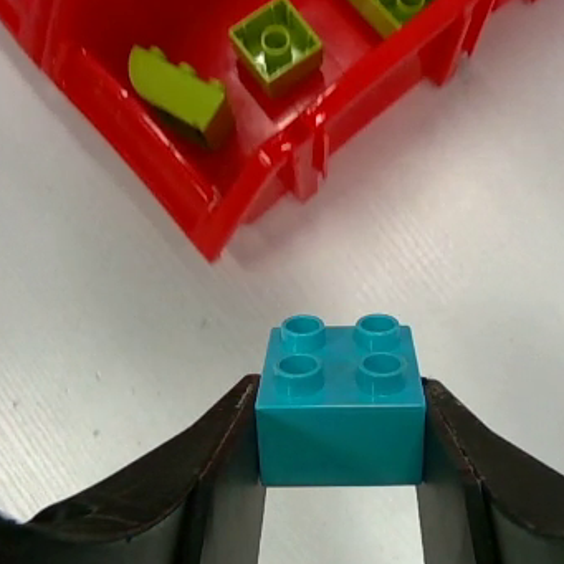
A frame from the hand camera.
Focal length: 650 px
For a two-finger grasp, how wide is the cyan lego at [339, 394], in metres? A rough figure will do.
0.03 metres.

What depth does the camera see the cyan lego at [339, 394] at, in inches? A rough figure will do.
5 inches.

